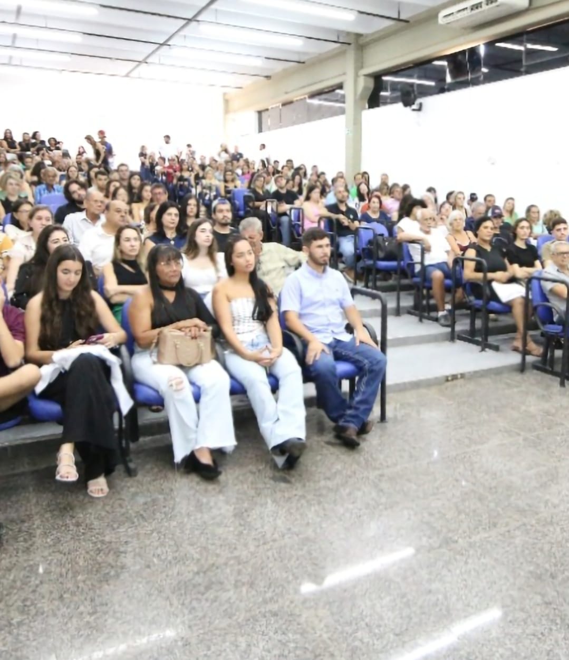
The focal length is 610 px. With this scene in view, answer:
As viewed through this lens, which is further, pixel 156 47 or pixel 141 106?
pixel 141 106

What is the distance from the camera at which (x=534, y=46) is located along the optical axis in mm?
8953

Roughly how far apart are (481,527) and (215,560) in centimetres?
106

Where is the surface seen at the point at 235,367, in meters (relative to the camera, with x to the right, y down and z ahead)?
(-0.25, 0.19, 3.12)

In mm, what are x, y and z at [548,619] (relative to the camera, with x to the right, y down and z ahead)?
(812, 888, 1868)

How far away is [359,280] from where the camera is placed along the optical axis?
265 inches

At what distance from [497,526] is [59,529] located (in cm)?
174

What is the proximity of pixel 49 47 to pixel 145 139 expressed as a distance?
184 inches

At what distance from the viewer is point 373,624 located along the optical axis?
184 cm

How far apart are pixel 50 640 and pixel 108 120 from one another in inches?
682

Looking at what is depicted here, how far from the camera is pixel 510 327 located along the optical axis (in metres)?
5.64

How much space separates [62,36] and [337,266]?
355 inches

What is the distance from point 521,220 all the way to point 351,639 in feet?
15.2

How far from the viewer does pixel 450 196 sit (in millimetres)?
9031

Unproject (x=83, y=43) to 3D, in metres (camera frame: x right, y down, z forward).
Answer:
(-4.21, -5.98, 12.70)

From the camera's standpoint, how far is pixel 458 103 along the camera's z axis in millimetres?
10250

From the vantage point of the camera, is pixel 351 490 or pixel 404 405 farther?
pixel 404 405

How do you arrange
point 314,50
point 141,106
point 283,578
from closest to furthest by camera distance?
point 283,578
point 314,50
point 141,106

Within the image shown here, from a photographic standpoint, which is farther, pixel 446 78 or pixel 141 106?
pixel 141 106

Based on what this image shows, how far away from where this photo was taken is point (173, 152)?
15938mm

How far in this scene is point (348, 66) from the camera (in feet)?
41.0

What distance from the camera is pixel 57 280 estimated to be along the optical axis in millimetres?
2836

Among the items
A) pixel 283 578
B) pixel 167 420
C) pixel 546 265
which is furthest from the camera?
pixel 546 265
